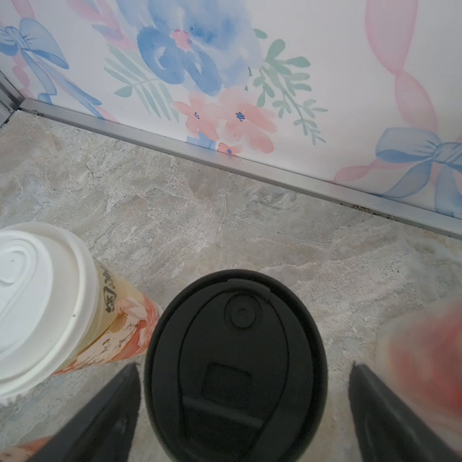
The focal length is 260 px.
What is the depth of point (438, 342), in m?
0.17
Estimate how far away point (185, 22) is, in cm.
25.9
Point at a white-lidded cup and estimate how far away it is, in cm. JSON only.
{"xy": [1, 312], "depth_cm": 12.9}
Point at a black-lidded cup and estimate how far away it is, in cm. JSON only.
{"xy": [237, 320], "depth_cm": 11.9}
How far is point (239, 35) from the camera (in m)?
0.25
